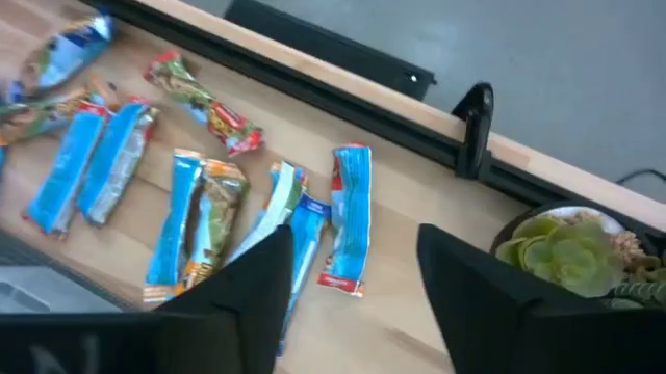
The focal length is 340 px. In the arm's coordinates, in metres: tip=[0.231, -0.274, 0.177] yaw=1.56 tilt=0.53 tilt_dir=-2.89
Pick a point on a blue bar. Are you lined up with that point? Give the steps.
Blue bar: pixel (351, 213)
Spot straight below the gripper: (376, 238)
Gap right in the image ≈ -0.019 m
Gap up in the image ≈ 0.020 m
Image right, in the arm's axes = (cos(yaw), sin(yaw)) = (cos(1.56), sin(1.56)) = (0.011, 1.000)
Image up, in the arm's axes = (-sin(yaw), cos(yaw)) = (-1.000, 0.011)
Move = gap right × image right + gap up × image up = -0.019 × (0.011, 1.000) + 0.020 × (-1.000, 0.011) = (-0.020, -0.019) m
New position = tip + move = (0.231, -0.274) + (-0.020, -0.019) = (0.211, -0.293) m
Length of the move = √((-0.020)² + (-0.019)²) = 0.028 m
Lined up (within 0.02 m)? 0.028 ≥ 0.02, so no
